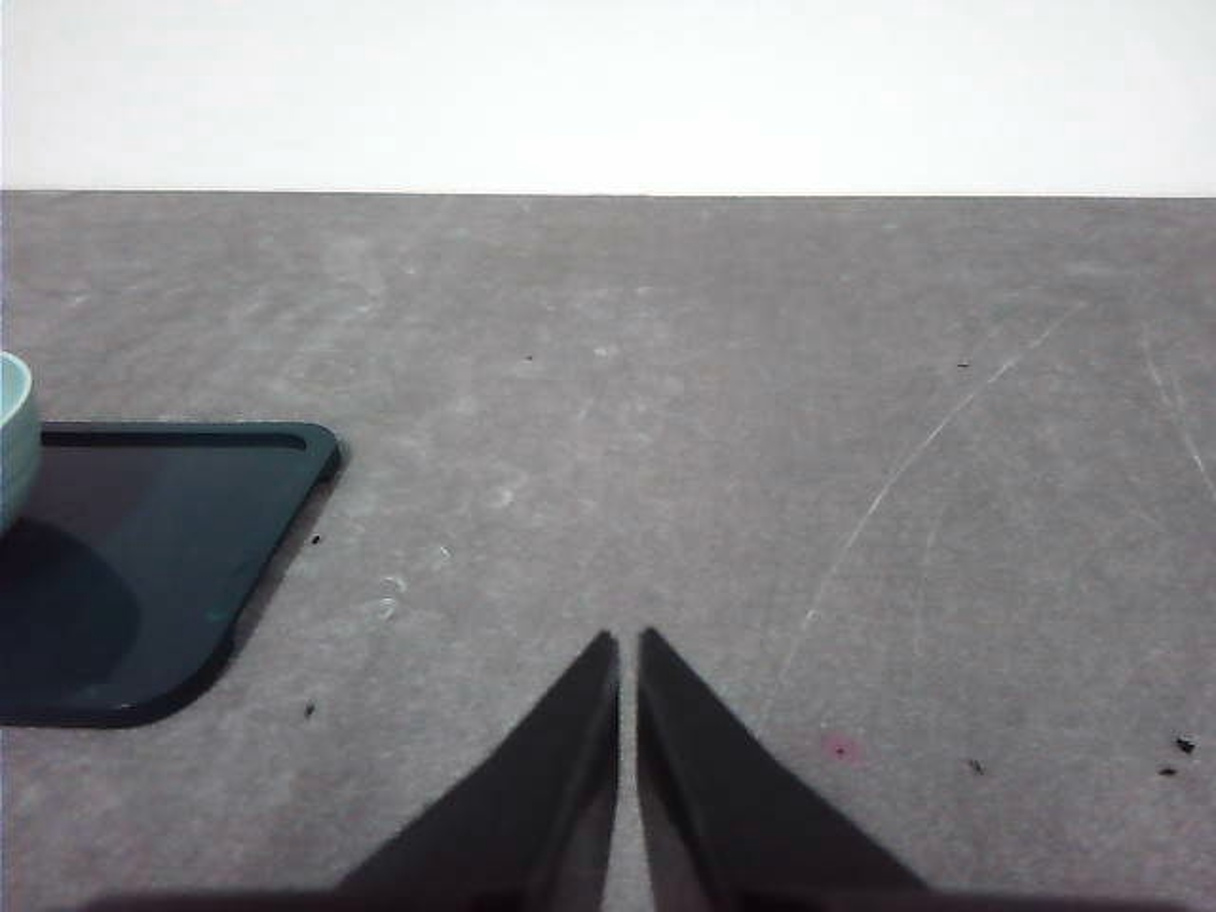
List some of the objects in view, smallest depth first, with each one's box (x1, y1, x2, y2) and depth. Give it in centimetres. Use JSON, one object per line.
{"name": "light green bowl", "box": [0, 352, 42, 536], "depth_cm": 29.8}
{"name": "black tray", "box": [0, 422, 340, 728], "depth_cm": 31.1}

